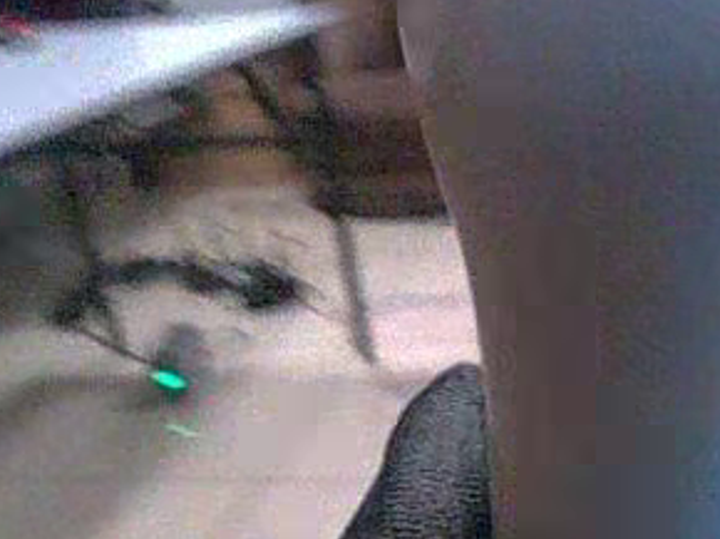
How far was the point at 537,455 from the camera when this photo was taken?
0.186 ft

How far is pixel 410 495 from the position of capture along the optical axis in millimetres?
69

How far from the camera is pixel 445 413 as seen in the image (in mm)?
75

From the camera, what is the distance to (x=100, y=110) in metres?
1.078

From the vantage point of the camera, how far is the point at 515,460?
0.191 ft
